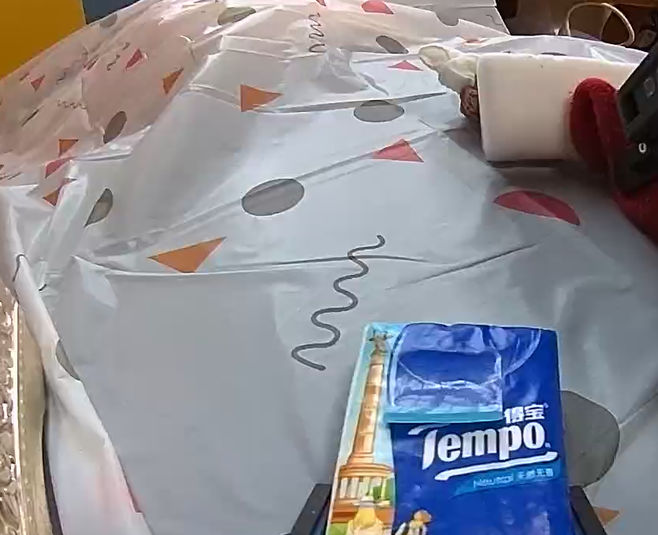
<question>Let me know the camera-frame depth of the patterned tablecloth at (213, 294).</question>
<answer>It's 19.1 centimeters away.</answer>
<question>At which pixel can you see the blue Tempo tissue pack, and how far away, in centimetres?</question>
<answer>(473, 475), 9.2 centimeters</answer>
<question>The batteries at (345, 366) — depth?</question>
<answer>I can't spot any batteries.</answer>
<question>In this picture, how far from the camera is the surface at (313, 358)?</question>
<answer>It's roughly 15.8 centimeters from the lens.</answer>
